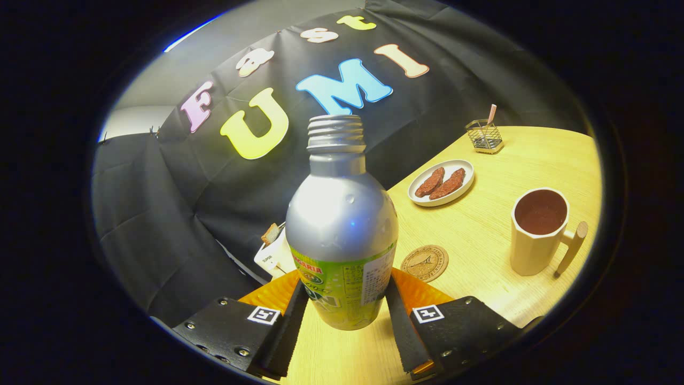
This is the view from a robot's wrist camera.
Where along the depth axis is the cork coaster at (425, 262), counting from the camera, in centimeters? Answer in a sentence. The depth of the cork coaster at (425, 262) is 25.2 centimeters.
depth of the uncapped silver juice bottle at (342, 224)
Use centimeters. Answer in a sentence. The range from the camera to the uncapped silver juice bottle at (342, 224) is 7.4 centimeters.
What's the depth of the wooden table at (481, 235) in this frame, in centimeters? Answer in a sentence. The wooden table at (481, 235) is at a depth of 21.7 centimeters.
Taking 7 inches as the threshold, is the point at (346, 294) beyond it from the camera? no
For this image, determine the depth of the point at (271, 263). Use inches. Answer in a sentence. Relative to the camera, the point at (271, 263) sits at a depth of 13.7 inches.
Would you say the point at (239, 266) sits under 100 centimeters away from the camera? yes
